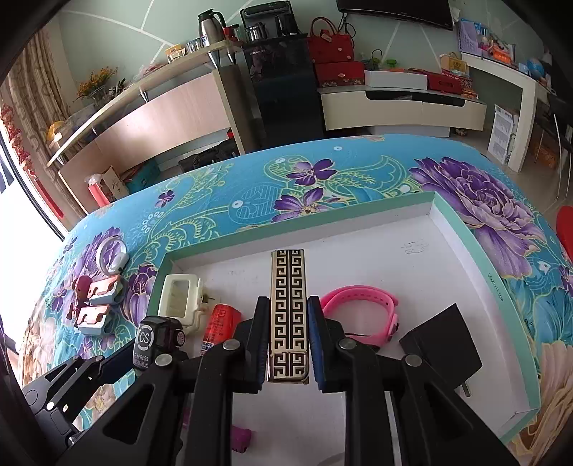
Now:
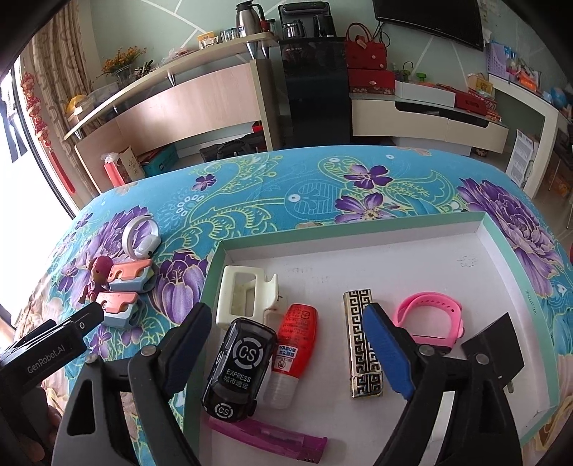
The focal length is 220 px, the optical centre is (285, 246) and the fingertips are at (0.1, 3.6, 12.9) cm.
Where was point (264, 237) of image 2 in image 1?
[202, 245]
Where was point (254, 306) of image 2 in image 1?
[186, 308]
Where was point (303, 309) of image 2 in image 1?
[221, 308]
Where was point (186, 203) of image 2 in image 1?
[149, 220]
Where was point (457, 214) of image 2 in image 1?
[403, 197]
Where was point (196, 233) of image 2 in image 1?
[155, 247]
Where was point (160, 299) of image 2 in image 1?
[128, 309]
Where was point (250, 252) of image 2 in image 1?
[194, 260]
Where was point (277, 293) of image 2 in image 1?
[201, 295]
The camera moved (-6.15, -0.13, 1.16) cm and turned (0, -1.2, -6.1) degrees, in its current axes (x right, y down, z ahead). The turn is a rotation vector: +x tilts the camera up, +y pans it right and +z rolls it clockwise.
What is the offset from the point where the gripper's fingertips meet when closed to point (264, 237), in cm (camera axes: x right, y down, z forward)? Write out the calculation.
In image 1: (202, 245)
Lens distortion: too large to triangulate
Depth ≈ 19.8 cm
Right of the camera = (x - centre x) × depth / focal length = (264 - 285) × 19.8 / 220 = -1.9 cm
Down from the camera = (y - centre y) × depth / focal length = (237 - 246) × 19.8 / 220 = -0.8 cm
Offset = (right, down, depth) - fingertips = (-1.9, -0.8, 19.8) - (0.1, 3.6, 12.9) = (-2.0, -4.4, 6.9) cm
Would closing now pinch that exact spot? no
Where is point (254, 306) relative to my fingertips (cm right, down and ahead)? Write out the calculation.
In image 1: (186, 308)
Lens distortion: too large to triangulate
Depth ≈ 15.6 cm
Right of the camera ≈ -2.3 cm
Down from the camera ≈ 4.4 cm
Offset = (right, down, depth) - fingertips = (-2.3, 4.4, 15.6) - (0.1, 3.6, 12.9) = (-2.4, 0.8, 2.7) cm
Would closing now pinch that exact spot? no
